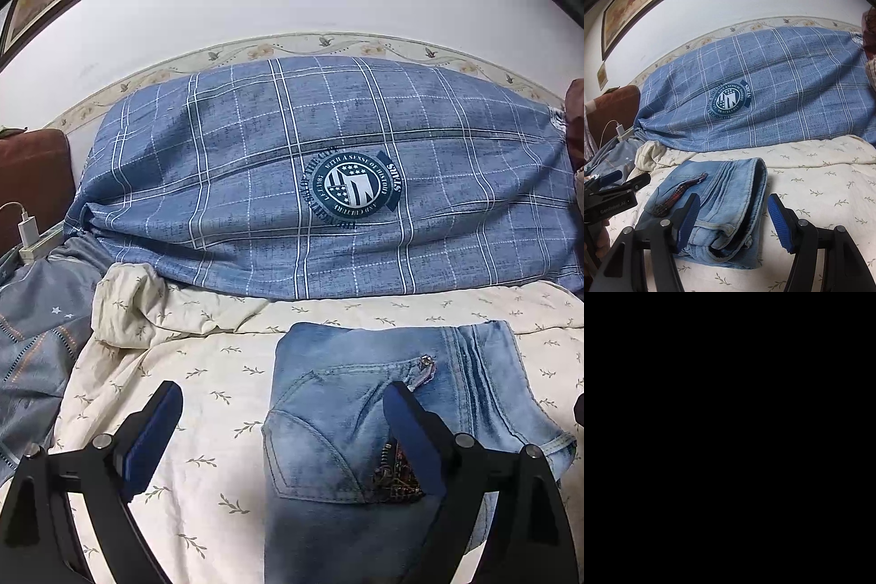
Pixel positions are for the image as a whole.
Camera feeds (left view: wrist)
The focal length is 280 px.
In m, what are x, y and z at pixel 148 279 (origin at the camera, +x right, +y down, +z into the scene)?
(-0.196, -0.019, 0.343)

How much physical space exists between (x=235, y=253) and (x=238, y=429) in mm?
260

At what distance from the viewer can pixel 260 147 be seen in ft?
1.31

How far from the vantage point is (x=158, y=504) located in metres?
0.15

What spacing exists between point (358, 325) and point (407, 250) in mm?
149

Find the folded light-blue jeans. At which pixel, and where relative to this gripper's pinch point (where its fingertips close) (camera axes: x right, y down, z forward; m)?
(327, 404), offset (0.029, 0.031, 0.043)

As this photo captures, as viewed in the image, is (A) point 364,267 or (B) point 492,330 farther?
(A) point 364,267

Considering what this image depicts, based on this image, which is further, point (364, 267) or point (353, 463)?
point (364, 267)

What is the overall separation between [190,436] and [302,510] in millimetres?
141

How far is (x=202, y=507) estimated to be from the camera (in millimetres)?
153

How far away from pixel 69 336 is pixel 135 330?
0.306ft

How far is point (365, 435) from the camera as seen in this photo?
145mm

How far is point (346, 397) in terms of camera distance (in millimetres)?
174

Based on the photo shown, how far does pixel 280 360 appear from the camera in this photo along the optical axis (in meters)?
0.23

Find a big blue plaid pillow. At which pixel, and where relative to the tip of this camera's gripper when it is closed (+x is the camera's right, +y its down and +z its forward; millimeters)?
[327, 202], offset (57, -170, 250)

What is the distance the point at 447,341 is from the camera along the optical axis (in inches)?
8.01

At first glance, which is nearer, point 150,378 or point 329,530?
point 329,530

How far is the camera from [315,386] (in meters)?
0.19

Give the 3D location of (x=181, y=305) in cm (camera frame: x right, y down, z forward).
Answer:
(-16.2, 1.9, 38.1)

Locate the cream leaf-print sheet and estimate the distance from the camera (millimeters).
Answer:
(211, 373), 289 millimeters
